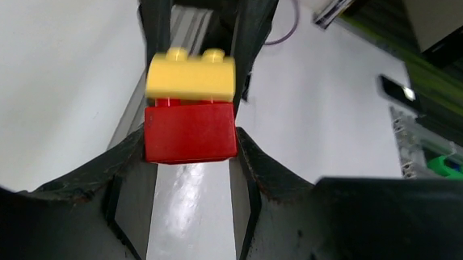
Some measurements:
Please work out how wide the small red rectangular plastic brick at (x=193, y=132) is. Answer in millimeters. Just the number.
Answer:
20
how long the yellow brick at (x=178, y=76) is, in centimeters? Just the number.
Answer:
3.2
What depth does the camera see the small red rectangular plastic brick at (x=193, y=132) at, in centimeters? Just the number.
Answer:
11.2
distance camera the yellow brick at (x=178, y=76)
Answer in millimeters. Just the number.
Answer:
117
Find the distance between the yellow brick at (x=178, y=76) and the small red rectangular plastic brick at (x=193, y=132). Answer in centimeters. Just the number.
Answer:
2.2
